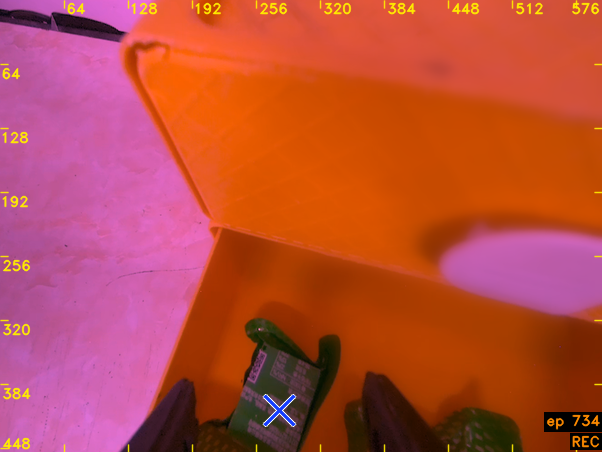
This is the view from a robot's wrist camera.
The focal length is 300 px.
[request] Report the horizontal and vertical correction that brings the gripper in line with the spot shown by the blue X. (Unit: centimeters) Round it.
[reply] Needs 0 cm left and 5 cm down to point at the spot shown by the blue X.
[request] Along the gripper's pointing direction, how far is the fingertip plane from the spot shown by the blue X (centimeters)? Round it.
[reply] About 3 cm, forward only.
